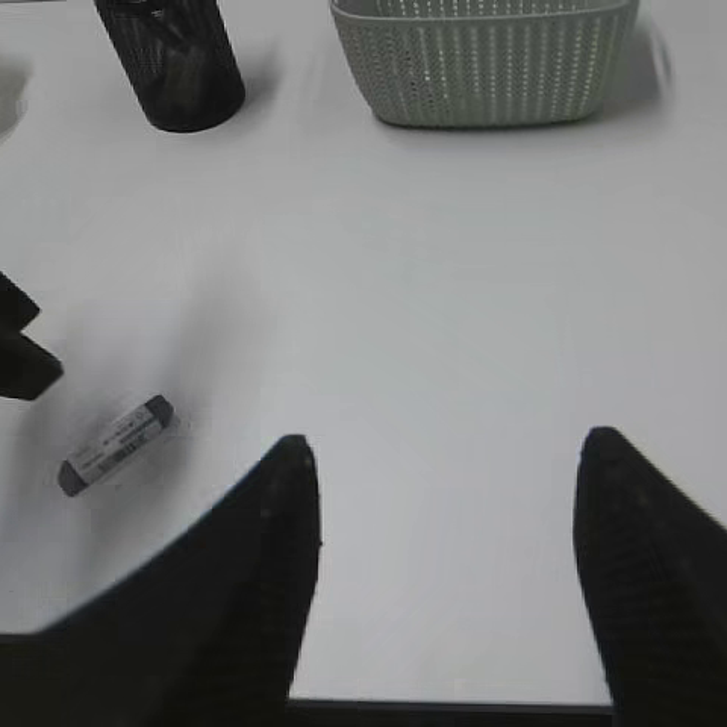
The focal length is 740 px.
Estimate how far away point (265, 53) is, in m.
0.593
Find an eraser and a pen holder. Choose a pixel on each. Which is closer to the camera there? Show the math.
Eraser: at (115, 443), depth ≈ 37.5 cm
Pen holder: at (171, 62), depth ≈ 50.5 cm
Depths: 37.5 < 50.5
Closer to the camera: eraser
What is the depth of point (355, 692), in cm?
30.8
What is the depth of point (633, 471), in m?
0.102
